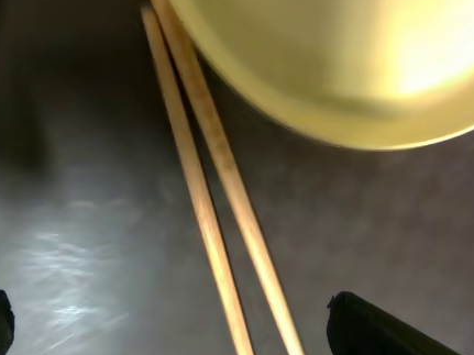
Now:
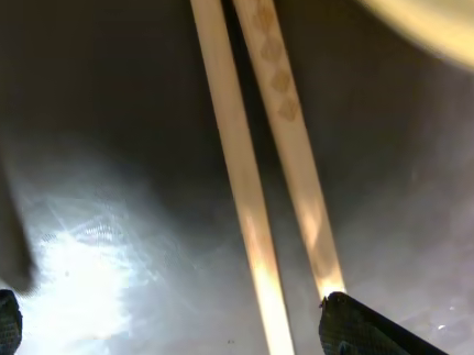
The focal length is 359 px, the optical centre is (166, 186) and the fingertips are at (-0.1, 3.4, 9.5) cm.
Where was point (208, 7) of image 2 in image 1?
[167, 76]
